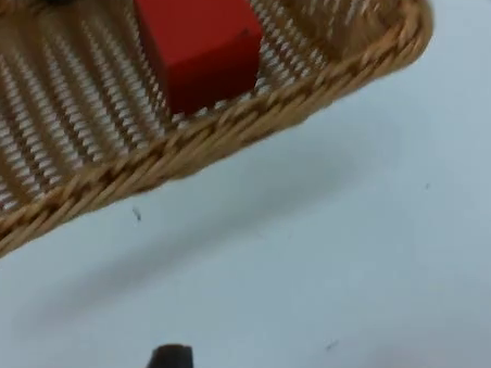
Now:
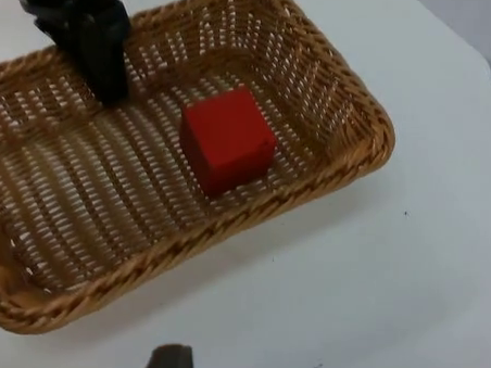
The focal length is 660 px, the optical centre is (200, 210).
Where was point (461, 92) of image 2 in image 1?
[486, 63]
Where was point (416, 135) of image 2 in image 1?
[439, 107]
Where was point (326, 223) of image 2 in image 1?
[343, 198]
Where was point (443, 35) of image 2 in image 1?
[469, 2]
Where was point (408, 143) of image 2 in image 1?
[430, 116]
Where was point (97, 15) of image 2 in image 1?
moved
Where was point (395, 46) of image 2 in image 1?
hidden
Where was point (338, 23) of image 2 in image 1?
out of view
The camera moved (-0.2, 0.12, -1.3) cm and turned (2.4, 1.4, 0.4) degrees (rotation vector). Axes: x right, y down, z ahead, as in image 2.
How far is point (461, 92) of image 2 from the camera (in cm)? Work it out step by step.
Match in image 1: (486, 63)
Lens distortion: small
Corrected for the turn = (486, 63) rotated by (-2.4, -1.4, -0.4) degrees = (464, 91)
Parallax in x = 464 - 461 = 3 px, too small to triangulate
Depth ~ 69.6 cm
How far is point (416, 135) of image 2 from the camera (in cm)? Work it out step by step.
Match in image 1: (439, 107)
Lens distortion: small
Corrected for the turn = (439, 107) rotated by (-2.4, -1.4, -0.4) degrees = (419, 134)
Parallax in x = 419 - 416 = 3 px, too small to triangulate
Depth ~ 65.6 cm
